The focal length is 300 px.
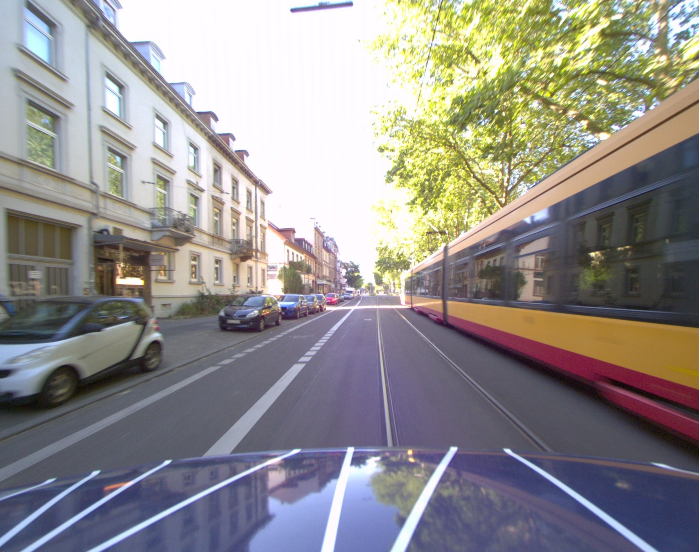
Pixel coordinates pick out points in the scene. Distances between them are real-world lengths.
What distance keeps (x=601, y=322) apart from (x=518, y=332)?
2.09 m

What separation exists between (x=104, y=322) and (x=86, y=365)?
1.18 m

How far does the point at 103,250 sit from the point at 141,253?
202cm

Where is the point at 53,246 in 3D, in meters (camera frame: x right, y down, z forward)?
(-10.17, -0.98, 10.61)

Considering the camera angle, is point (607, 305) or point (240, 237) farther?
point (240, 237)

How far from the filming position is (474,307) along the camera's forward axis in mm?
7843

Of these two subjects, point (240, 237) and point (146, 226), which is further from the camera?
point (240, 237)

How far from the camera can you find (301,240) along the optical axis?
5178cm

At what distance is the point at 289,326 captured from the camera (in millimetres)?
15655

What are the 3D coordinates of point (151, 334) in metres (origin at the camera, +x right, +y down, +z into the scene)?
(-4.10, 1.23, 6.27)

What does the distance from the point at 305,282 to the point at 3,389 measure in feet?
133

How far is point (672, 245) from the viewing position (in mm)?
5147

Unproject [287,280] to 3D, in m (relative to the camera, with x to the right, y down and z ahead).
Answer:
(-7.70, 0.63, 37.73)

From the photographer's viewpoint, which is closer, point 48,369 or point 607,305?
point 607,305

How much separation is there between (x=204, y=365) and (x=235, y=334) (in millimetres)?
4419

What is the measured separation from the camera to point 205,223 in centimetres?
2022

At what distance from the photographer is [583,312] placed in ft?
12.8

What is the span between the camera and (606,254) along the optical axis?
137 inches

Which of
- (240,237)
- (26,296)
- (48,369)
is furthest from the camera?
(240,237)

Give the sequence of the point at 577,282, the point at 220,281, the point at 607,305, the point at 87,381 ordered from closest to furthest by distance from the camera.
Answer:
the point at 607,305 < the point at 87,381 < the point at 577,282 < the point at 220,281

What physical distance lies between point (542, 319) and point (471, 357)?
3.05 m

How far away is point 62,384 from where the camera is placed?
4377mm

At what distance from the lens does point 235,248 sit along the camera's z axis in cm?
2533
